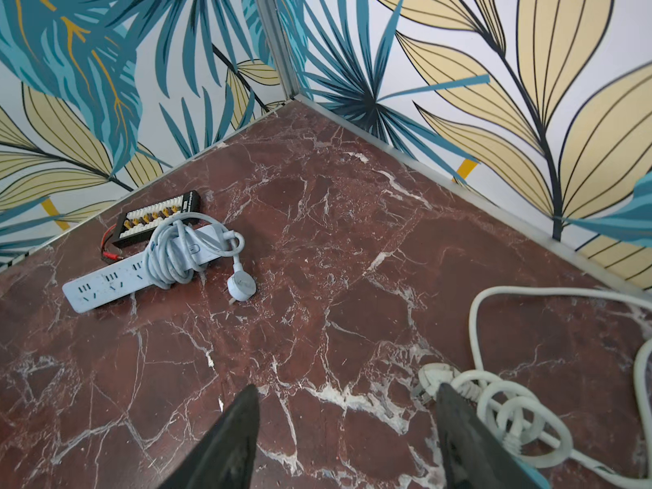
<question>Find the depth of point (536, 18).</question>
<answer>24.8 centimetres.</answer>
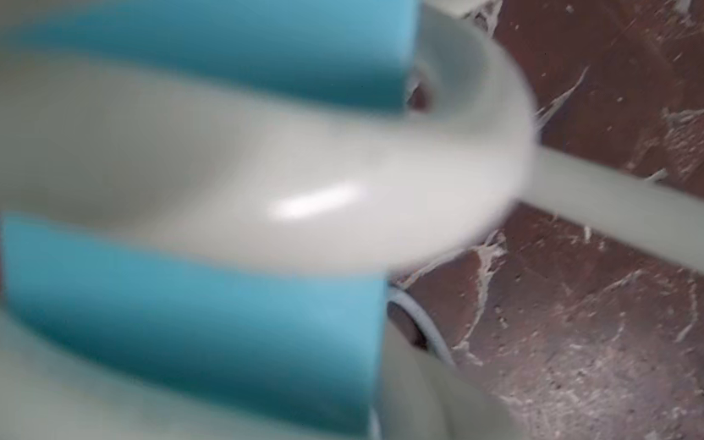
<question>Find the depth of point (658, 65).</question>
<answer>37.8 centimetres.</answer>
